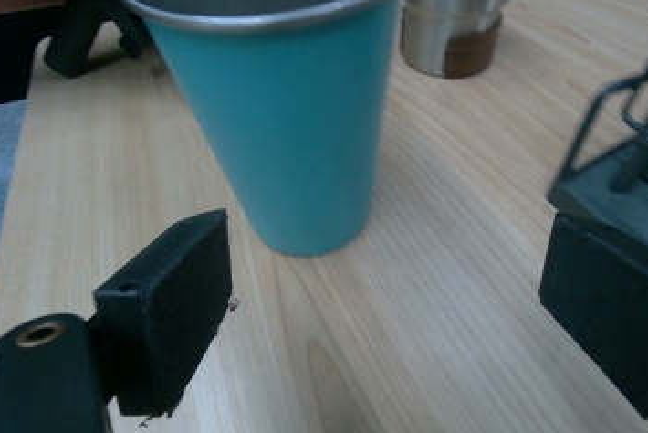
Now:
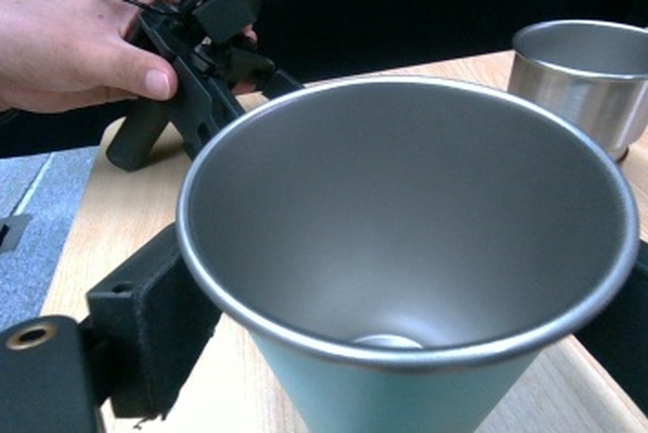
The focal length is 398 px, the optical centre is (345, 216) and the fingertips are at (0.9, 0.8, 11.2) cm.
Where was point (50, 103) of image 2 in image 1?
out of view
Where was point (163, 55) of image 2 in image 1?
out of view
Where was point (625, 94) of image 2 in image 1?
out of view
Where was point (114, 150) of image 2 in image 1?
[51, 56]
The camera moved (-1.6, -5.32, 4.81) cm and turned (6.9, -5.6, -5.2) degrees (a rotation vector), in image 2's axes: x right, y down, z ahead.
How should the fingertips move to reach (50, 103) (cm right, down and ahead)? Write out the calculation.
Same point in image 1: out of view, so can't triangulate
Estimated depth ≈ 23.8 cm
Right of the camera ≈ -17.9 cm
Down from the camera ≈ -6.9 cm
From the fingertips = (right, down, depth) - fingertips = (-17.9, -6.9, 23.8) - (0.9, 0.8, 11.2) = (-18.8, -7.7, 12.6) cm
Between the fingers? no
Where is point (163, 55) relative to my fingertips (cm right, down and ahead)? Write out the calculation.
Same point in image 1: out of view, so can't triangulate
Estimated depth ≈ 20.7 cm
Right of the camera ≈ -9.6 cm
Down from the camera ≈ -8.5 cm
From the fingertips = (right, down, depth) - fingertips = (-9.6, -8.5, 20.7) - (0.9, 0.8, 11.2) = (-10.5, -9.3, 9.5) cm
Between the fingers? no
